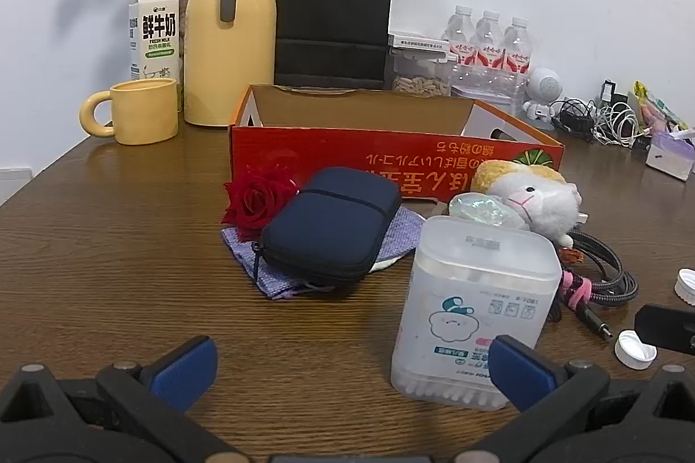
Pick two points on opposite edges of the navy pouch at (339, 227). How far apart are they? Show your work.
True span ≈ 6.7 cm
Edges: (287, 205), (380, 245)
Apparent span = √((380 − 287)² + (245 − 205)²) = 101 px
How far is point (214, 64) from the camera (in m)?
0.539
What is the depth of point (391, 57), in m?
0.711
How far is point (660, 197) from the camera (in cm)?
52.9
